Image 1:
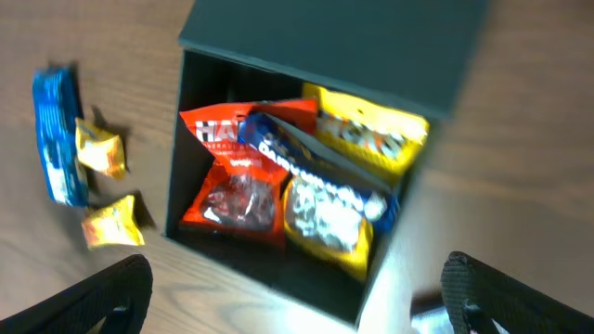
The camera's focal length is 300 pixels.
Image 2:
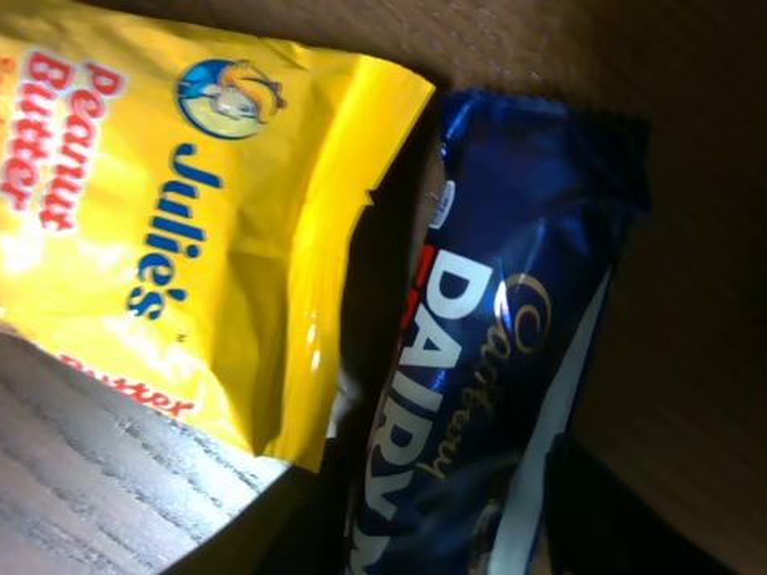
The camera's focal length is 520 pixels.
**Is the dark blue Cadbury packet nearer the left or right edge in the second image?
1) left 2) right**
2

